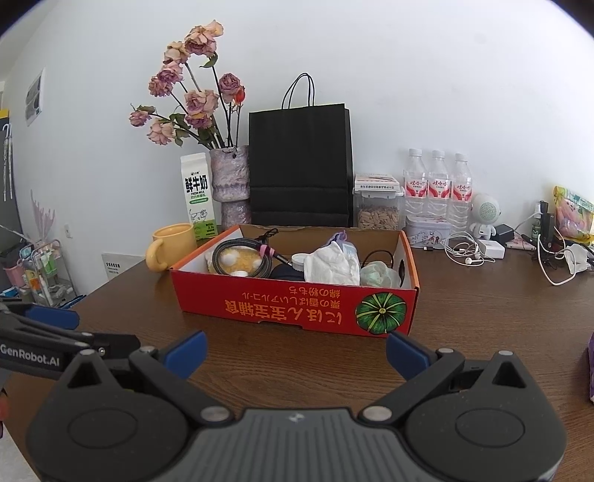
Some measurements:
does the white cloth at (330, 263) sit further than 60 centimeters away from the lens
Nope.
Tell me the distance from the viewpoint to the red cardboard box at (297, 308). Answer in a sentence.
It's roughly 32.8 centimeters from the lens.
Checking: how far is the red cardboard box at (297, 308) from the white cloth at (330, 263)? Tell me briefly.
Roughly 7.8 centimeters.
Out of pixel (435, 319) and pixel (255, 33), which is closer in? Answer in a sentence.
I'd say pixel (435, 319).
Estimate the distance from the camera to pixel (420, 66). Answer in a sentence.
It's roughly 52.1 centimeters from the lens.
